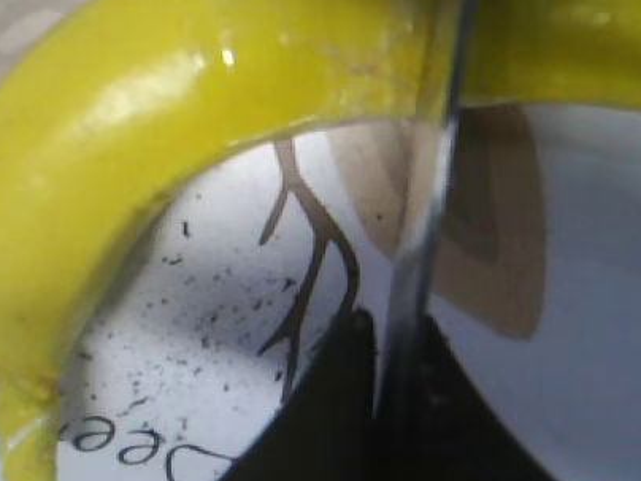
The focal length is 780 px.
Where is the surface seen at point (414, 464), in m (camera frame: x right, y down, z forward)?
(0.010, 0.024, 0.087)

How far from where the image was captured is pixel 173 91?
11.8 cm

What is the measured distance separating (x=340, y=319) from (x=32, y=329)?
5.6 cm

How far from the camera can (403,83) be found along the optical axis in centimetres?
11.7

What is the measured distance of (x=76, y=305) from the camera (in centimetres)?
13.7

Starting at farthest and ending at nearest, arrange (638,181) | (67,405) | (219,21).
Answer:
(67,405), (638,181), (219,21)

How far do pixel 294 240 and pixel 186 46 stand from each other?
50 mm

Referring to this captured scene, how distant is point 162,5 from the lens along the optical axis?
117 mm

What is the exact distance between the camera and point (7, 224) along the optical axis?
0.12 metres

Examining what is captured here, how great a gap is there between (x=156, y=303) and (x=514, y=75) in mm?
85

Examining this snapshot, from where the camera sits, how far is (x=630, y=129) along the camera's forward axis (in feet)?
0.47

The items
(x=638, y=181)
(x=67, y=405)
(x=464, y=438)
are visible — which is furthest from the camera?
(x=67, y=405)

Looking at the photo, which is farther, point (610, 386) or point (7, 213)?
point (610, 386)

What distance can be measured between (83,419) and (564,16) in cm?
12.4

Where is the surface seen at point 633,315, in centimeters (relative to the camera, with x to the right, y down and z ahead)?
(6.2, 1.5, 15.4)

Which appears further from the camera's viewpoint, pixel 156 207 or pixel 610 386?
pixel 610 386

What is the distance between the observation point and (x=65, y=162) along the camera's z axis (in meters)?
0.12

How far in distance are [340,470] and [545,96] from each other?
6.9 centimetres

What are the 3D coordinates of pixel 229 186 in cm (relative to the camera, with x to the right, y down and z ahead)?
(-1.8, -1.1, 15.2)

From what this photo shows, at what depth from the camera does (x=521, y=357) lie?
158 millimetres

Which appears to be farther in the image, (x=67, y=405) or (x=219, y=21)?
(x=67, y=405)

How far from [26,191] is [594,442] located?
11.9 centimetres

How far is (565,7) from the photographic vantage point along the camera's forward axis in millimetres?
112
